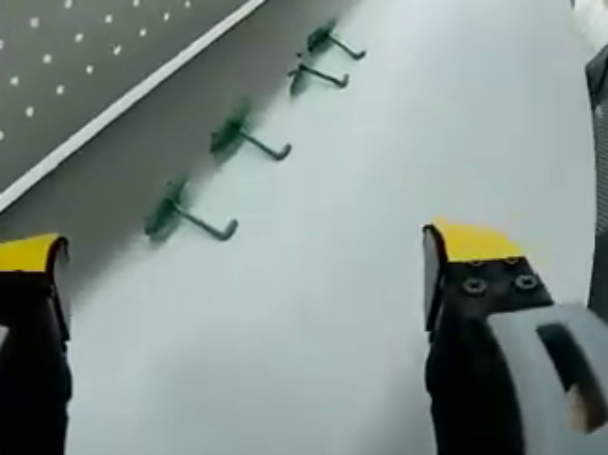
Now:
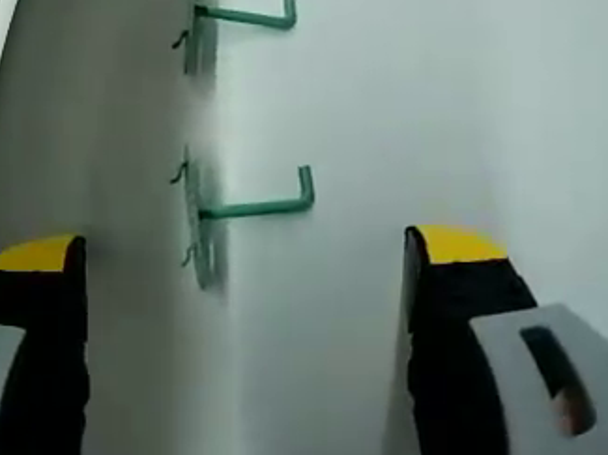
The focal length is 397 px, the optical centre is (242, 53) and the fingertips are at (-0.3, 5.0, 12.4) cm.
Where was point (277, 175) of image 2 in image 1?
[221, 216]
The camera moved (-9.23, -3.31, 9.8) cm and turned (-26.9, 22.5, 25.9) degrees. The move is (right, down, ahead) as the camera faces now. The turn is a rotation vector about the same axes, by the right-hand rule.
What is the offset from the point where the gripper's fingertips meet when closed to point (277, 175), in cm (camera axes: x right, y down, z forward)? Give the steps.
Same point in image 1: (221, 216)
Lens distortion: small
With the camera's turn undone = (221, 216) rotated by (26.9, -22.5, -25.9) degrees = (98, 58)
Shift in x = 98 - 277 = -179 px
Pixels from centre = 98 - 242 = -144 px
Depth = (focal length × move right - pixels from centre × move ahead) / shift = (397 × (-9.23) - (-144) × 9.8) / (-179) = (-3664.31 - (-1411.2)) / (-179) = -2253.11 / (-179) = 12.6 cm
Right of the camera ≈ 1.2 cm
Down from the camera ≈ 4.0 cm
From the fingertips = (right, down, depth) - fingertips = (1.2, 4.0, 12.6) - (-0.3, 5.0, 12.4) = (1.5, -1.0, 0.2) cm
Between the fingers? maybe
